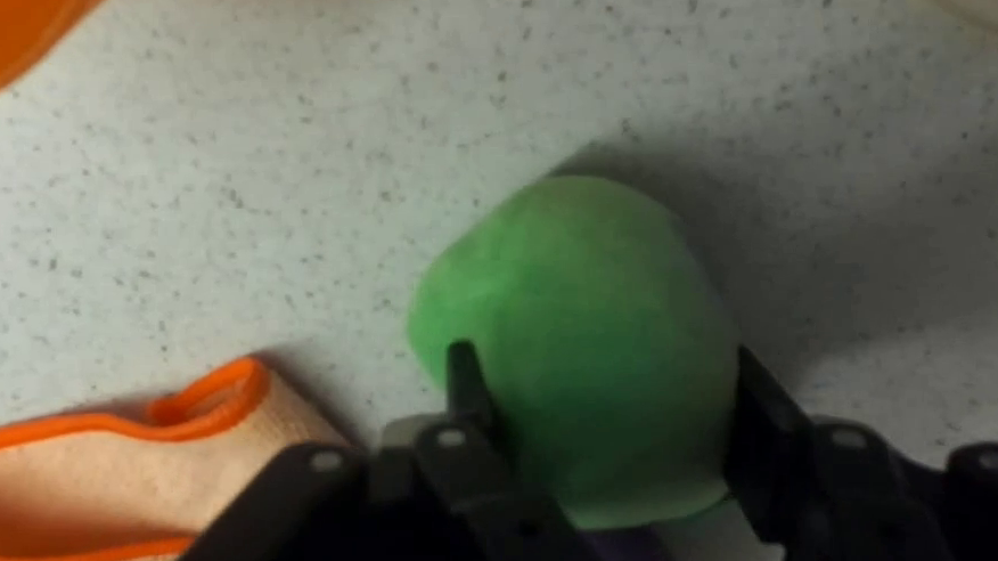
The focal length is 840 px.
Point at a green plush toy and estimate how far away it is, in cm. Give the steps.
Position in the image: (586, 303)
Endpoints: (486, 216), (717, 502)
Apparent span = √((717 - 486)² + (502 - 216)²) = 368 px
Actual span ≈ 6.8 cm
Distance = focal length · actual span / apparent span = 840 · 6.8 / 368 = 15.5 cm
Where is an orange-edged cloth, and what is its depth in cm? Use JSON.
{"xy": [67, 519], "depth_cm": 23.3}
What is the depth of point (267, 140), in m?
0.177
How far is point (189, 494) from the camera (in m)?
0.222
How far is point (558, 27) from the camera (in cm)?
16.0
